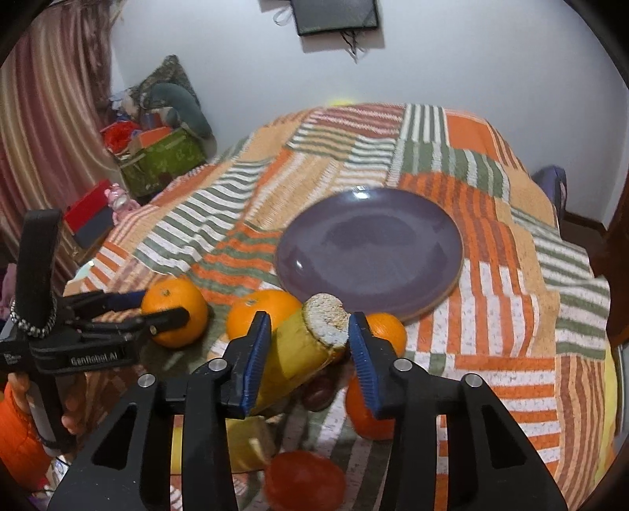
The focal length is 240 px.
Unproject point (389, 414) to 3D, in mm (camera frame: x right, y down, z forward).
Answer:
(26, 48, 61)

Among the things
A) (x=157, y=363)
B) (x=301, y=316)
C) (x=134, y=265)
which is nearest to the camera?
(x=301, y=316)

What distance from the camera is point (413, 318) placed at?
0.180 meters

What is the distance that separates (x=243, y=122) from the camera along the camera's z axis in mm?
1297

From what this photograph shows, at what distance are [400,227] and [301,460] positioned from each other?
0.776ft

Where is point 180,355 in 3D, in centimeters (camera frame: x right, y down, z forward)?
(-11.6, 8.7, 18.9)

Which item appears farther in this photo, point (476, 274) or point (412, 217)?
point (412, 217)

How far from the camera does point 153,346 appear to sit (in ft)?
0.637

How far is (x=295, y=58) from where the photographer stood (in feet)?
3.076

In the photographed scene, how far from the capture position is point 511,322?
0.460 ft

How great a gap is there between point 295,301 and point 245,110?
1.456 meters

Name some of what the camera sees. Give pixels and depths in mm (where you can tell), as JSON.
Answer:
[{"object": "red fruit", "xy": [305, 482]}, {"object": "banana", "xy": [303, 354], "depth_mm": 114}, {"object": "small orange", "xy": [387, 328], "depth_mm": 146}]

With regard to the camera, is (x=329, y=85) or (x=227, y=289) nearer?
(x=227, y=289)

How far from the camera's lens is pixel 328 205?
11.75 inches

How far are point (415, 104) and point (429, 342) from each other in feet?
1.965

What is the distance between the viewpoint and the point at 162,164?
1.177 m

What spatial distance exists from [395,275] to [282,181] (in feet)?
0.750

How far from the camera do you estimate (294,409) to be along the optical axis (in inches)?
5.73
